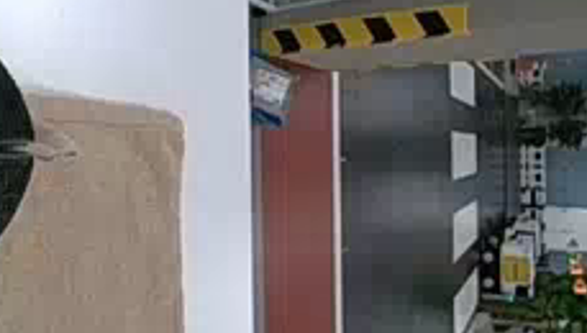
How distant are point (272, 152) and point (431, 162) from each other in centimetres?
339.1

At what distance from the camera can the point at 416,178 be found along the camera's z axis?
4967 millimetres

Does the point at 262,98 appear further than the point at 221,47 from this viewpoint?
Yes

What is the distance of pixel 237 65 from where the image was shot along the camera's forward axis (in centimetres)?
55.2

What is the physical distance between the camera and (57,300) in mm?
343

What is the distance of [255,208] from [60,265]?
1.95 m

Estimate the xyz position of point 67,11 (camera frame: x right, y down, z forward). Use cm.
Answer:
(-15.7, -10.8, 36.6)

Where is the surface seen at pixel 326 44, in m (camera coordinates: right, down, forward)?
(0.123, -0.481, 2.212)

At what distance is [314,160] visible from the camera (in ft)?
9.47

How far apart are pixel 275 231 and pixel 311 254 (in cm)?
43.5

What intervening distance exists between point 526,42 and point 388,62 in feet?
1.95

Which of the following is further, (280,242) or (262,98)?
(280,242)

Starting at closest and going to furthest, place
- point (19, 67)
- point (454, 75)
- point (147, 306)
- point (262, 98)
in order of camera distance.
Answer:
point (19, 67), point (147, 306), point (262, 98), point (454, 75)

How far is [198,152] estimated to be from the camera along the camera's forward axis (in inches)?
19.70

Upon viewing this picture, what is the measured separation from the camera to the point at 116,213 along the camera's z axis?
39.2 cm

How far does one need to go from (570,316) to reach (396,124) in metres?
5.45

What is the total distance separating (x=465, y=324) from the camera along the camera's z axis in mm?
7254

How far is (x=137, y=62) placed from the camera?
42.7 centimetres

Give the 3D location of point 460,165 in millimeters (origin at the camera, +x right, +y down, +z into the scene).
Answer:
(1974, -23, 7037)

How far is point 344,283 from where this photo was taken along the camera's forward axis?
10.949 feet

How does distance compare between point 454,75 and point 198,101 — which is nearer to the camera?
point 198,101

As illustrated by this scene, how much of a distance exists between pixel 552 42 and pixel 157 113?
2252 mm

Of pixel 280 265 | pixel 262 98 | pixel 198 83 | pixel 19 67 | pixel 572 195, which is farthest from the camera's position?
pixel 572 195
